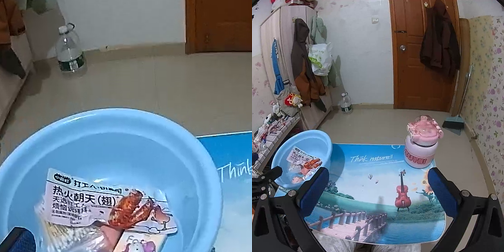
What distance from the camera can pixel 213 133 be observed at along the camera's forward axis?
3.901 feet

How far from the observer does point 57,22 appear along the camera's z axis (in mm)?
1587

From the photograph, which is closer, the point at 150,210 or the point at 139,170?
the point at 150,210

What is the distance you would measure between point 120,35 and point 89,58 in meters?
0.249

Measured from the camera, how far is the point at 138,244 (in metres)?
0.276

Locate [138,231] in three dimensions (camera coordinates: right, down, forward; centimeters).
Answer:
(1.2, 11.6, 29.0)

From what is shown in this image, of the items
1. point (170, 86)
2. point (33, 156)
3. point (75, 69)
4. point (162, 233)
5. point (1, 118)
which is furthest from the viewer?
point (75, 69)

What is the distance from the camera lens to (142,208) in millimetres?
308

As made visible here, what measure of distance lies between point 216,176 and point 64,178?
0.556 ft

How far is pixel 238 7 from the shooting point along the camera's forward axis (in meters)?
1.447

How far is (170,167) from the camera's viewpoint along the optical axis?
0.329m

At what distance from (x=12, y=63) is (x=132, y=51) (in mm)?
734

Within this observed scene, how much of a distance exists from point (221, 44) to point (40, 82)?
45.62 inches

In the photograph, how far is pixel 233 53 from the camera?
165.7 centimetres

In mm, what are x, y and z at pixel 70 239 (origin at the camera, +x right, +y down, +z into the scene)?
(-61, 119, 274)

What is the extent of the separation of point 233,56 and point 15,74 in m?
1.293

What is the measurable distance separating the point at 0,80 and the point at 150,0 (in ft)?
3.043

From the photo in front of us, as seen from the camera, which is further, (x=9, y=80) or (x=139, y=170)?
(x=9, y=80)

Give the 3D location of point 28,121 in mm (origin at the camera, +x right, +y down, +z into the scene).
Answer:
(-525, -32, 1432)

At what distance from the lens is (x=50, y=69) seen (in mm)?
1769

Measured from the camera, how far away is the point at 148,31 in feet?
5.346

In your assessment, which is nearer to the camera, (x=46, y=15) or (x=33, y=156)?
(x=33, y=156)

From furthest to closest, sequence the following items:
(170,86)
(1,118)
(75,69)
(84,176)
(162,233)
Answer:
(75,69) > (170,86) > (1,118) > (84,176) > (162,233)
